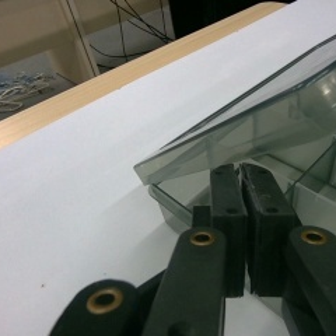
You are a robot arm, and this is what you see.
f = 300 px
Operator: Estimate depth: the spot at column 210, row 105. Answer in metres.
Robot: approximately 0.293 metres
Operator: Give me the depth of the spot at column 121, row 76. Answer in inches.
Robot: approximately 16.6 inches
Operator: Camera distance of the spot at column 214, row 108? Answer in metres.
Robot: approximately 0.289 metres
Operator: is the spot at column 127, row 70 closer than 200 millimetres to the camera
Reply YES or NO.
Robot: NO
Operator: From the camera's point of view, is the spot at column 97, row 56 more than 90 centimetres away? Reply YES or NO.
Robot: YES
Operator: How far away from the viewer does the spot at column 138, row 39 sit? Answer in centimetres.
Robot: approximately 195.6 centimetres
